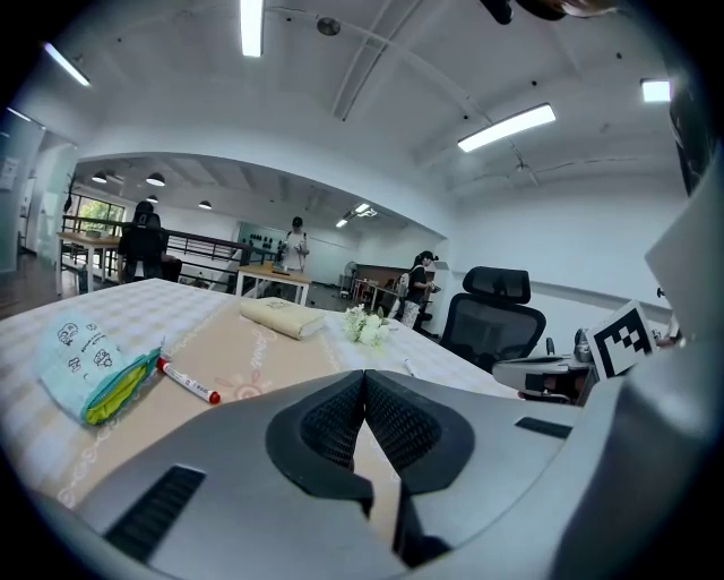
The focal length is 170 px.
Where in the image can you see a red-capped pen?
[188,383]

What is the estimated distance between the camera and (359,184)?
8.674ft

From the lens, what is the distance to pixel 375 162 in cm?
266.2

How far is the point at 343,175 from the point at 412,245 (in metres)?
2.80

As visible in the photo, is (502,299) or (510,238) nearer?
(502,299)

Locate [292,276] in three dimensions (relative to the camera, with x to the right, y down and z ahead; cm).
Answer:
(-84.1, -15.4, 200.3)

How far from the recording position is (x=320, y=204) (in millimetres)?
4939

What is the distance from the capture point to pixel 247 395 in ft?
0.65

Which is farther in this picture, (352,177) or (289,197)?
(289,197)

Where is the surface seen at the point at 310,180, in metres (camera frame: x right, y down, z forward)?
(-0.801, -1.725, 2.383)

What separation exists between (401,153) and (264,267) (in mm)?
3240

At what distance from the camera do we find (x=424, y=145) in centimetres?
252.3

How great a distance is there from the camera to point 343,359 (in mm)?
389

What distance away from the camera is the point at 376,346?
1.676 feet

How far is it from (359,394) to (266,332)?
40.6 cm

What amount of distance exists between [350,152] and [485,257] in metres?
3.13

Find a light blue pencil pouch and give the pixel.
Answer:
(91, 366)

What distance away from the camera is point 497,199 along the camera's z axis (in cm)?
268.6
